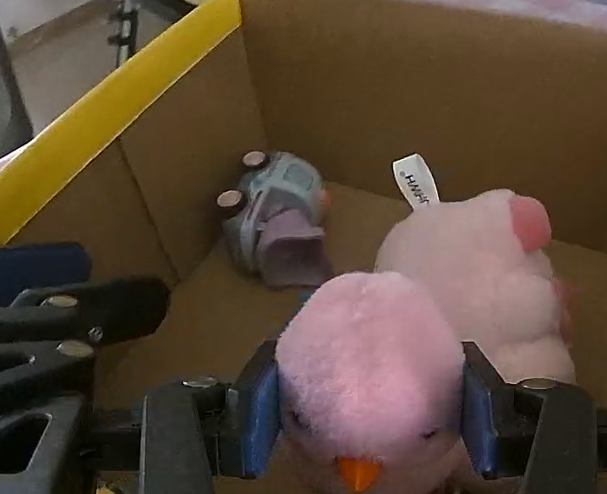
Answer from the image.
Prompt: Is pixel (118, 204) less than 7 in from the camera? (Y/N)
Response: N

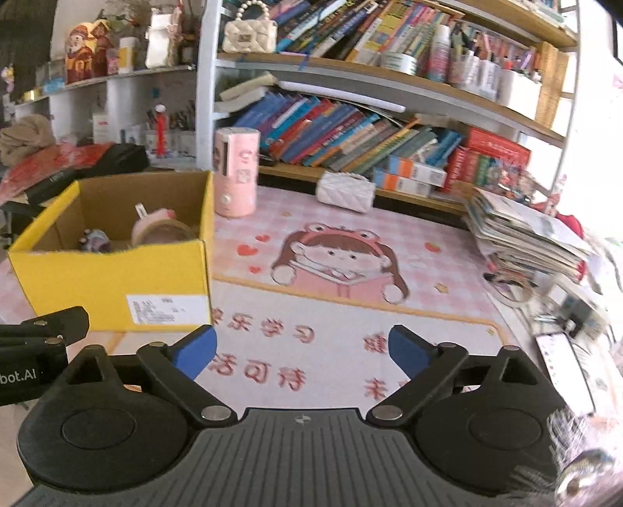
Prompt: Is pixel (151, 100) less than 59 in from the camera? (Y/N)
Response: Y

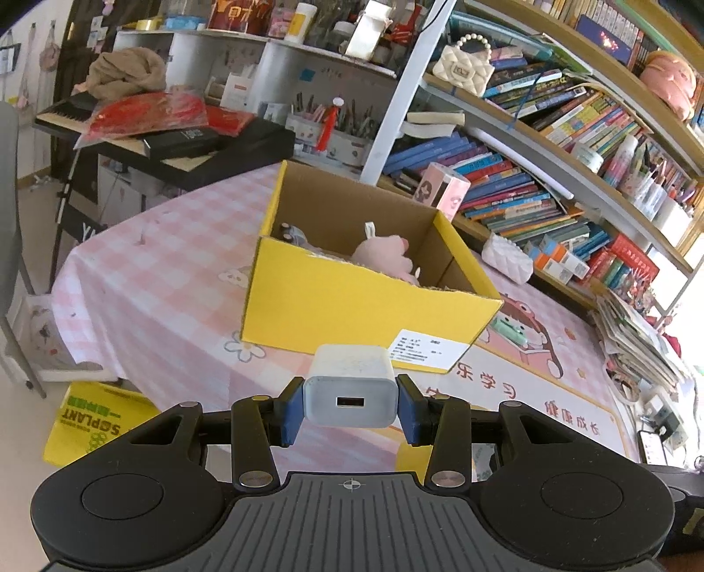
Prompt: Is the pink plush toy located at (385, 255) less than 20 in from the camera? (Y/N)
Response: Y

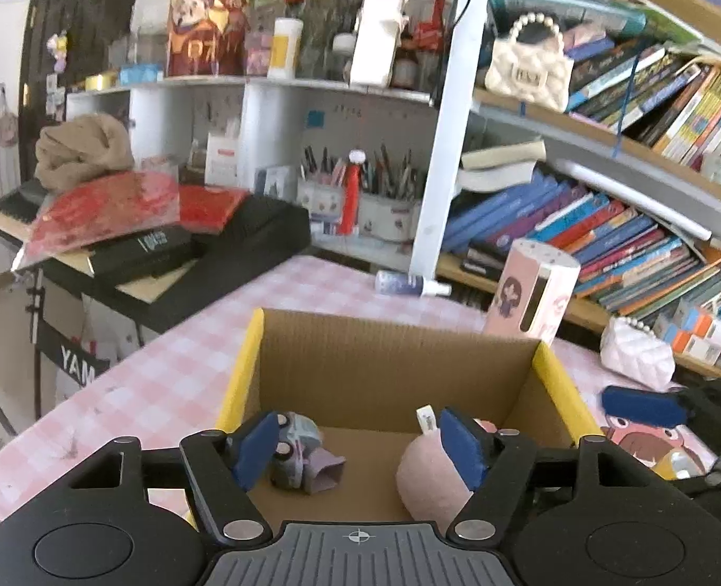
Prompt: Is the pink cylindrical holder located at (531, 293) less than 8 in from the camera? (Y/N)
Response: N

